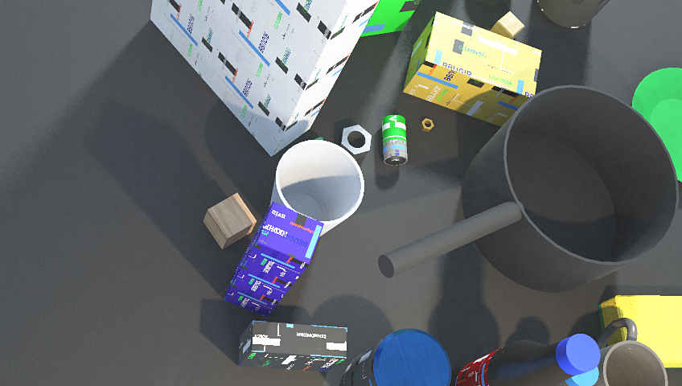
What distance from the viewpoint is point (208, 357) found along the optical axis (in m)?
0.840

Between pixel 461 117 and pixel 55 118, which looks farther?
pixel 461 117

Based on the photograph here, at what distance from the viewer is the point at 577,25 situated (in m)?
1.101

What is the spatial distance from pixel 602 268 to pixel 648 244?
0.242 feet

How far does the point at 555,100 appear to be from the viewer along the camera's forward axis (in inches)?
37.63

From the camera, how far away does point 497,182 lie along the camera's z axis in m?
0.888

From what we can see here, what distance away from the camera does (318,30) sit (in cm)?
72.1

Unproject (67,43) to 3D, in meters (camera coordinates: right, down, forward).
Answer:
(-0.287, -0.157, 0.920)

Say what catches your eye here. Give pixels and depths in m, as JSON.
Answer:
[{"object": "pot", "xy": [566, 190], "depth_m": 1.016}, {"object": "box", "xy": [292, 346], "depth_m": 0.792}]

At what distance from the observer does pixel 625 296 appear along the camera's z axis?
945 mm

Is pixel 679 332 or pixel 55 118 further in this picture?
pixel 679 332

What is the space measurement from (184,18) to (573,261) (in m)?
0.462

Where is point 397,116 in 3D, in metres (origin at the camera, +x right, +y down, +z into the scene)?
(0.063, -0.085, 0.965)

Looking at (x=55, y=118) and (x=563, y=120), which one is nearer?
(x=55, y=118)

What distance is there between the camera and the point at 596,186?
1029 mm

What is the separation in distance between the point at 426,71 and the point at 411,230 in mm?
175

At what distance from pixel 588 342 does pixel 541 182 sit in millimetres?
345

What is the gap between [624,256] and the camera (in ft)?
3.130
